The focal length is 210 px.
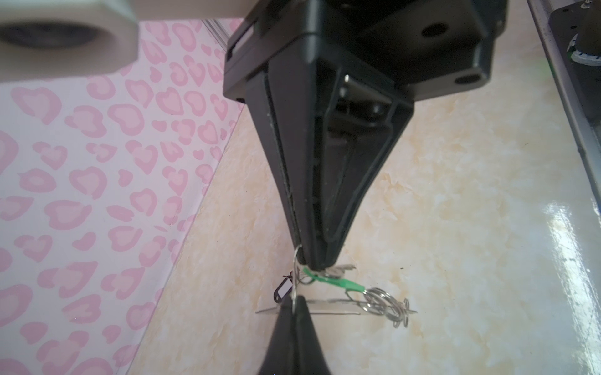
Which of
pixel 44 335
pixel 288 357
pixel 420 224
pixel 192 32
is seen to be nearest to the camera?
pixel 288 357

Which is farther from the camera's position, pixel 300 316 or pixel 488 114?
pixel 488 114

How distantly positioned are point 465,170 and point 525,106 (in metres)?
0.117

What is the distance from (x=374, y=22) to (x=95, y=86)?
0.629 m

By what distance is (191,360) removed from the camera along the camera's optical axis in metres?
0.389

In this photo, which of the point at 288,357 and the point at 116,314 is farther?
the point at 116,314

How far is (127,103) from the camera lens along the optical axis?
1.670ft

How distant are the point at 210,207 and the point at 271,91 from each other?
22.00 inches

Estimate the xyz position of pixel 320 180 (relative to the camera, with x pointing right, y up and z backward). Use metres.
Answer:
(0.011, 0.002, -0.079)

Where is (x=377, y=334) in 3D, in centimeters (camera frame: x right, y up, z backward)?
(10.7, -17.1, -26.2)

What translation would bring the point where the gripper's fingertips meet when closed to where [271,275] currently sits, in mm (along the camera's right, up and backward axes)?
(-37, -99, -287)

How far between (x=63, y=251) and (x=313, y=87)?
1.955 feet

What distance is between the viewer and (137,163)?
52.2 centimetres

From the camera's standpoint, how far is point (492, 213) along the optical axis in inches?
10.12

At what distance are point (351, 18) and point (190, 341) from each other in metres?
0.524

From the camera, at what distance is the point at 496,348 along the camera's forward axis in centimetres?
20.8

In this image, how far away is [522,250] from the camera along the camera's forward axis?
0.752 ft

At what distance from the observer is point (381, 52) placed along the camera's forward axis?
7.5cm

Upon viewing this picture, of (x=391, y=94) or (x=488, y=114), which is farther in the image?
(x=488, y=114)

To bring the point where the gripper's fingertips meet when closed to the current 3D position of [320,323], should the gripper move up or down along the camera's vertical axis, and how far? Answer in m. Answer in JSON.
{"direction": "down", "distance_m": 0.132}

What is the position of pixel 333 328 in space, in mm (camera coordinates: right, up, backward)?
(58, -183, -290)

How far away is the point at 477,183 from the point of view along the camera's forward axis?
10.98 inches

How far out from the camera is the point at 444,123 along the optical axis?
34.1 cm

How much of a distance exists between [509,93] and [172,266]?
30.21 inches

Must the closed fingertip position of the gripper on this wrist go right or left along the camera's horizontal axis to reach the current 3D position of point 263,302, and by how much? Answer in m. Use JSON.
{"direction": "left", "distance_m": 0.049}

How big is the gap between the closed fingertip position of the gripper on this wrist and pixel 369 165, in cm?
7.0

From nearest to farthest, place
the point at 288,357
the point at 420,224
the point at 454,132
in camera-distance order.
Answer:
1. the point at 288,357
2. the point at 420,224
3. the point at 454,132
